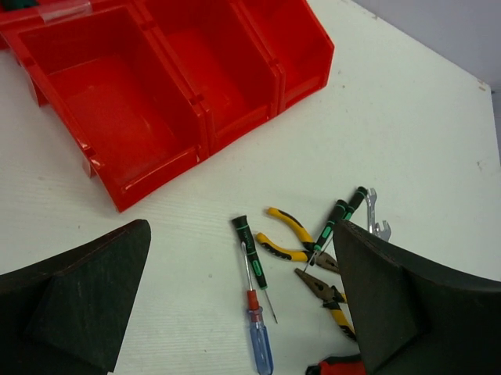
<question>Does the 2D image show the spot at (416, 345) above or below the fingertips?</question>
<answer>Below.</answer>
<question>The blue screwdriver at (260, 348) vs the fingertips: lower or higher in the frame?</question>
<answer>Lower.</answer>
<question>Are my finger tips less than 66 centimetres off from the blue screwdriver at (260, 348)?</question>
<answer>Yes.</answer>
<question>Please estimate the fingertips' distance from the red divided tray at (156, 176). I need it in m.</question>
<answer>0.199 metres.</answer>
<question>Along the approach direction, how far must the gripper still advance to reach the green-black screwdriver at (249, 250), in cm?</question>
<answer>10.4 centimetres.</answer>
